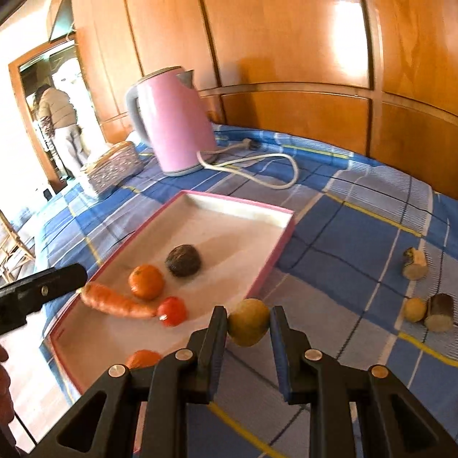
Input: To get the carrot at (98, 296) out of the picture by the shortest sideways route, do I slide it left or right?
Output: left
Input: Suppose both were swapped for identical balls at the same spots. Which ball would appear larger, the orange at (146, 280) or the yellowish round fruit at (249, 319)?
Output: the yellowish round fruit
Input: Sorting the image centre and the carrot at (98, 296) by x descending, which comes first, the object or the centre?
Output: the centre
Input: If the gripper always grabs whichever remaining object is closest to the camera, would it grab the carrot at (98, 296) later than the yellowish round fruit at (249, 319)?
Output: yes
Input: If the arm picks up objects in order from the right of the image to the left, which does it grab first, the yellowish round fruit at (249, 319) or the tomato at (173, 309)?
Output: the yellowish round fruit
